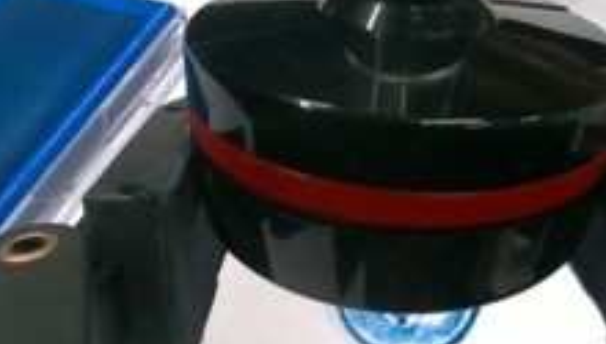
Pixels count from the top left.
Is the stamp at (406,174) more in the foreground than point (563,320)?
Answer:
Yes.
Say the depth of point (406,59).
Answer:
I'd say 2.4 inches.
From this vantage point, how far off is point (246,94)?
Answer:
2.4 inches.
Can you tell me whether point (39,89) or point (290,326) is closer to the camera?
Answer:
Point (290,326) is the nearer one.
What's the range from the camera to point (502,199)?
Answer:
Somewhere near 2.3 inches.
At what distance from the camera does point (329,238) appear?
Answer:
Point (329,238) sits about 2.4 inches away.
